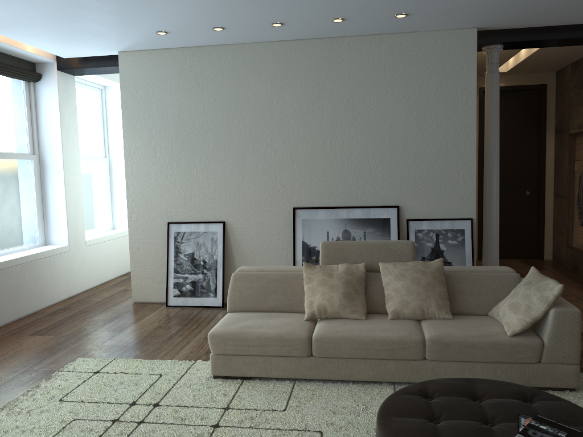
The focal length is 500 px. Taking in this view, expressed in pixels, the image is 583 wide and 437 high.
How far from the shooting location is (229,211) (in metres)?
5.89

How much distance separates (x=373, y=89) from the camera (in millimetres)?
5509

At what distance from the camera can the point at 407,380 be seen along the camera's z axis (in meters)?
3.53

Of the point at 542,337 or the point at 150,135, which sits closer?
the point at 542,337

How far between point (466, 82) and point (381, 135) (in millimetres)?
1040

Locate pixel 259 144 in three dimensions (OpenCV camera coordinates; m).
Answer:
(-0.37, -0.84, 5.76)

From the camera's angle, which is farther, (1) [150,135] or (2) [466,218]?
(1) [150,135]

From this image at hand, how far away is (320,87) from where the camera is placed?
5.59 m

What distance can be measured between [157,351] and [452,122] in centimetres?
378

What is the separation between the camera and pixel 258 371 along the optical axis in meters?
3.68

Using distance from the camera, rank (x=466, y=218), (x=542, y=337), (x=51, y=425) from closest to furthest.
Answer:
(x=51, y=425) → (x=542, y=337) → (x=466, y=218)

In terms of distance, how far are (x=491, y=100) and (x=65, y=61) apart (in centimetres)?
517

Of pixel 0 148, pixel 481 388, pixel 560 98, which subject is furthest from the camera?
pixel 560 98

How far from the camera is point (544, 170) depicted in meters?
8.06

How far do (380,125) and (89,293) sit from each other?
4.36m

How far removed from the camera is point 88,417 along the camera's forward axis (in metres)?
3.20

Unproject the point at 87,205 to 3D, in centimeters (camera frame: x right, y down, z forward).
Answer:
(-307, -20, 760)

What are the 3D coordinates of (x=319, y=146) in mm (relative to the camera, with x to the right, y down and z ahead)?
(309, -807, 5657)

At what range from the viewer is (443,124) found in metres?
5.44

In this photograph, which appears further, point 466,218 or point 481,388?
point 466,218

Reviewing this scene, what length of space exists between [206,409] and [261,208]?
2.90 meters

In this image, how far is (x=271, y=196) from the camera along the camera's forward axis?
579cm

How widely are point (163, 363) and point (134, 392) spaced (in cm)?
53
